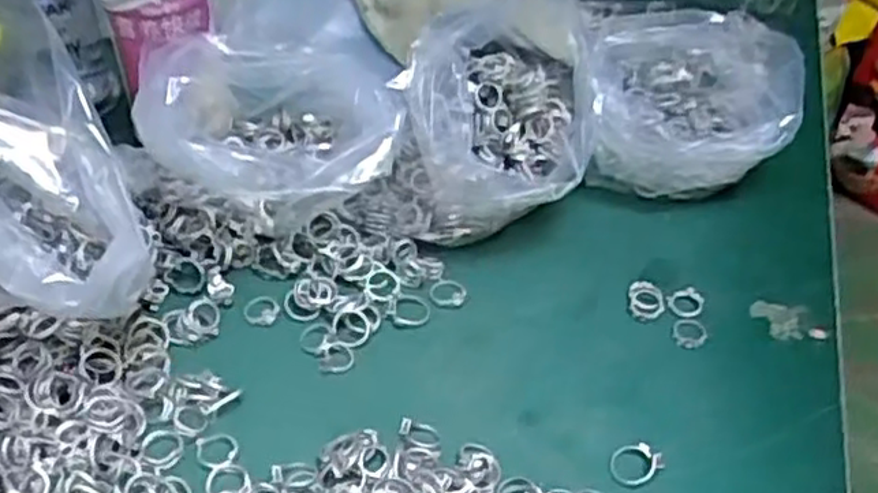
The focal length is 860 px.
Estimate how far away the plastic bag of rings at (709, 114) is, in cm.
61.1
